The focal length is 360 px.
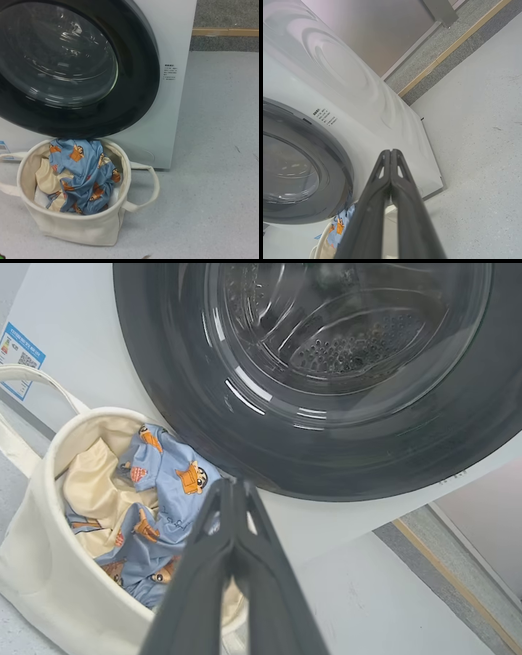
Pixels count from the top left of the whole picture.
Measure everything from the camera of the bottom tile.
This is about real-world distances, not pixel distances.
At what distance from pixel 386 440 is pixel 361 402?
0.196 ft

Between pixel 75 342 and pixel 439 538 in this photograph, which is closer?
pixel 75 342

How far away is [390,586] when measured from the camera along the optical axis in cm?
124.0

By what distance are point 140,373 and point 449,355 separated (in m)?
0.372

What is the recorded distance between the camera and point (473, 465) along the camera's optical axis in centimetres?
43.6

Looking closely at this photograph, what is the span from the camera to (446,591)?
147.1 cm

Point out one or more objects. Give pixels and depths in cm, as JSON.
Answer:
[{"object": "perforated steel drum", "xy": [354, 349], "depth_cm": 44.8}]

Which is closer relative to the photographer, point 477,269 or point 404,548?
point 477,269

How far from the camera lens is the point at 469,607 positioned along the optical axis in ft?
4.869

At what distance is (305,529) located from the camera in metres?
0.598

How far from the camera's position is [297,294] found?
42.8cm

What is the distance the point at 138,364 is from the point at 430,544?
4.273ft

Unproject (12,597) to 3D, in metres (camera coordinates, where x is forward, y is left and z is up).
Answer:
(0.418, 0.303, -0.169)

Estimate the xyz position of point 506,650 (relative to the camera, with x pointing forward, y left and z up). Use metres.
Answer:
(1.603, -1.088, -0.848)

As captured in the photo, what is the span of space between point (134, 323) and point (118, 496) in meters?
0.214

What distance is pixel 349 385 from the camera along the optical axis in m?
0.471

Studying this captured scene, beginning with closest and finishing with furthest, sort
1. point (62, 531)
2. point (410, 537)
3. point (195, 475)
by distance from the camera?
1. point (62, 531)
2. point (195, 475)
3. point (410, 537)

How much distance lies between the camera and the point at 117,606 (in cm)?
33.7
